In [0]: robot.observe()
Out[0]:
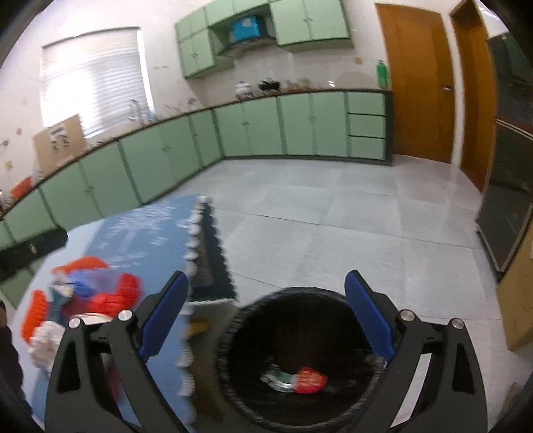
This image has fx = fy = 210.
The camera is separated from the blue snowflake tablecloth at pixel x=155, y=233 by 1.2 ft.
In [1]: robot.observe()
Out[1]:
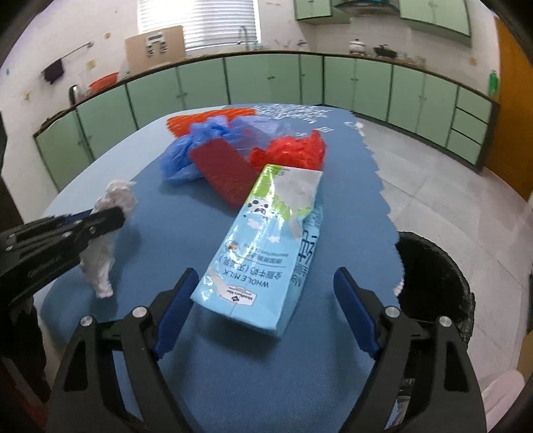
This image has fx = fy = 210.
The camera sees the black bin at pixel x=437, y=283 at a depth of 1.1 ft.
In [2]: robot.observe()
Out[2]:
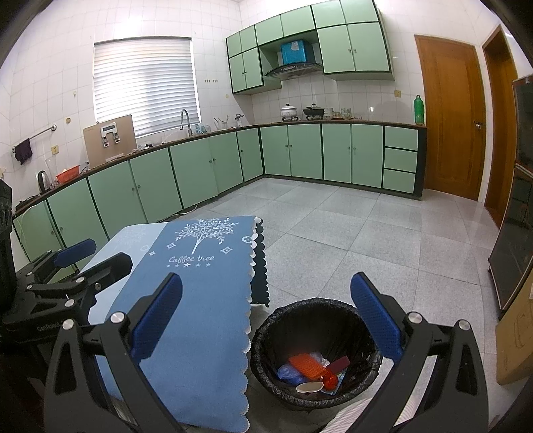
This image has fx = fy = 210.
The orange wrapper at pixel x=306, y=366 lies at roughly 1.6 ft from the camera.
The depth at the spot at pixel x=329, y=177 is 7.7 ft.
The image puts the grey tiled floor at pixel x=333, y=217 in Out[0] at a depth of 4.0 ft.
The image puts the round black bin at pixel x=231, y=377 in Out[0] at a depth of 1.0 ft.
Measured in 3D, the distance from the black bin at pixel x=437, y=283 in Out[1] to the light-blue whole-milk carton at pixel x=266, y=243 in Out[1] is 1.6 ft.
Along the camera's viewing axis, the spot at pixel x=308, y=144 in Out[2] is 7.6 ft out.
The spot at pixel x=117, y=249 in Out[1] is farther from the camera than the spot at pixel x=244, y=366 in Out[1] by 0.2 ft.
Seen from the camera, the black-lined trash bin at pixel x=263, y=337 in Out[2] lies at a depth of 1.6 ft.
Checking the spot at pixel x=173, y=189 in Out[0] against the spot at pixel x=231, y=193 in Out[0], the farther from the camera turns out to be the spot at pixel x=173, y=189 in Out[0].
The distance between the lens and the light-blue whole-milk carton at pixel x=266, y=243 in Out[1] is 0.4 ft.
